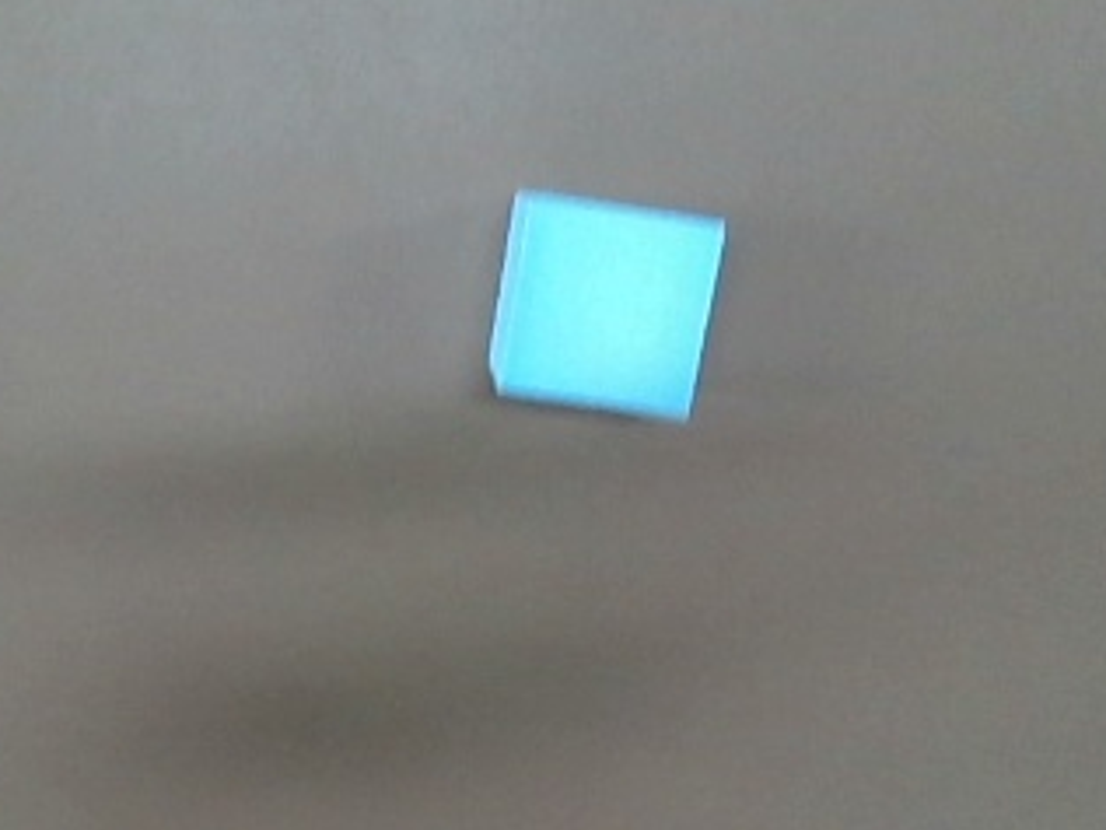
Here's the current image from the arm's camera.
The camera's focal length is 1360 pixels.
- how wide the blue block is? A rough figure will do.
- Just about 7 centimetres.
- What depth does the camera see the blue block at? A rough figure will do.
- Depth: 44 centimetres.
